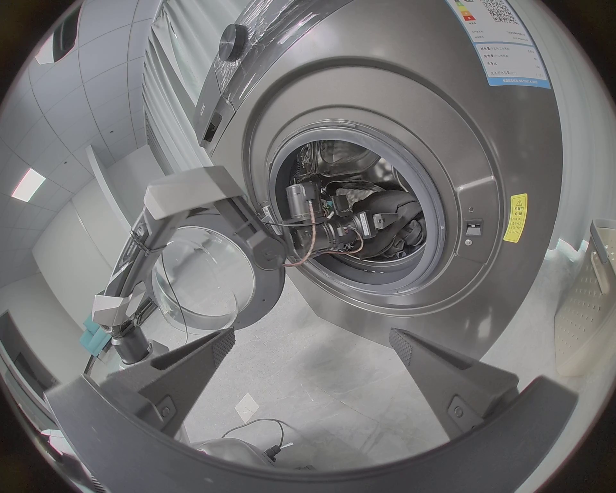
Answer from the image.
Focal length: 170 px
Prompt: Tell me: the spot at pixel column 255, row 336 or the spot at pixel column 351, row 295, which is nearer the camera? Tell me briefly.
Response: The spot at pixel column 351, row 295, I think.

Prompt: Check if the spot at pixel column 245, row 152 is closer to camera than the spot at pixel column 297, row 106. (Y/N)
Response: N

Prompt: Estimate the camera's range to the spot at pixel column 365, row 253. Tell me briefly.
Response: I'd say 0.391 m.

